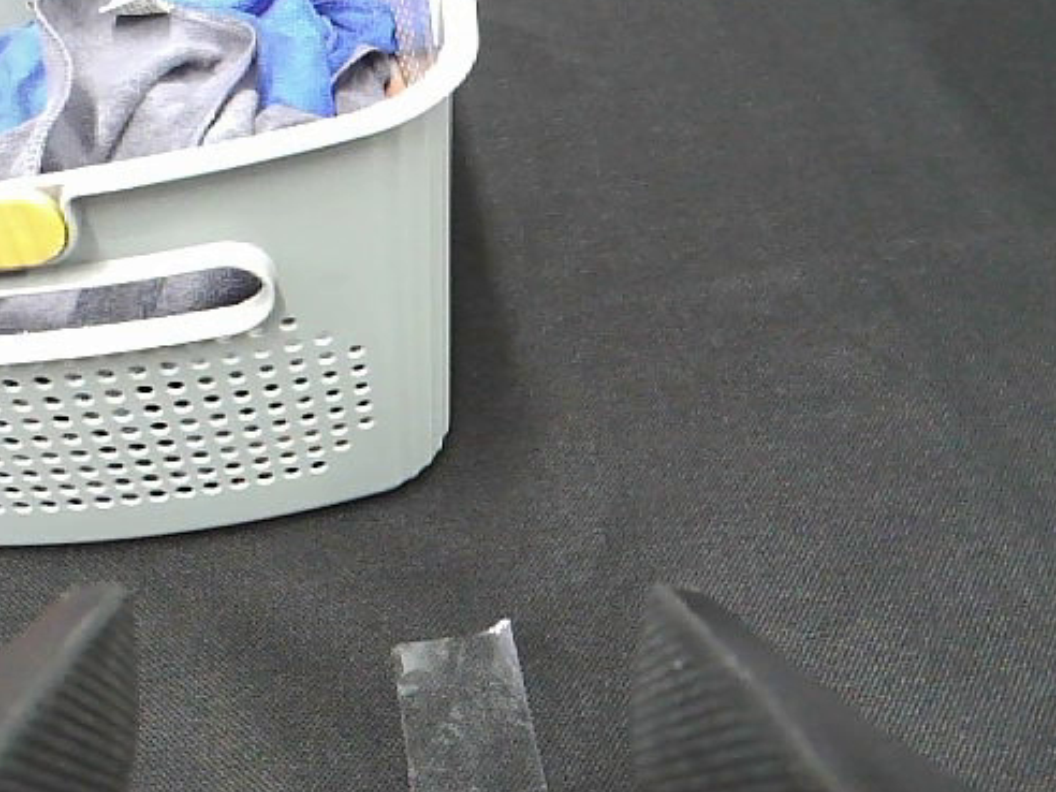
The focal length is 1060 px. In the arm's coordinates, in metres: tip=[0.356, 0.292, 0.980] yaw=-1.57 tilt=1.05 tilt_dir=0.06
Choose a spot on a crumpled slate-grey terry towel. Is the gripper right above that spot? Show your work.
Crumpled slate-grey terry towel: pixel (142, 65)
Going straight down, the gripper lands: below the image
Error right in the image ≈ -0.118 m
Error up in the image ≈ 0.348 m
Image right, in the arm's axes = (cos(yaw), sin(yaw)) = (cos(-1.57), sin(-1.57)) = (0.001, -1.000)
Image up, in the arm's axes = (-sin(yaw), cos(yaw)) = (1.000, 0.001)
Move = error right × image right + error up × image up = -0.118 × (0.001, -1.000) + 0.348 × (1.000, 0.001) = (0.348, 0.118) m
Target = tip + move = (0.356, 0.292) + (0.348, 0.118) = (0.704, 0.410) m
Length of the move = √(0.348² + 0.118²) = 0.367 m
Lined up (within 0.02 m)? 0.367 ≥ 0.02, so no
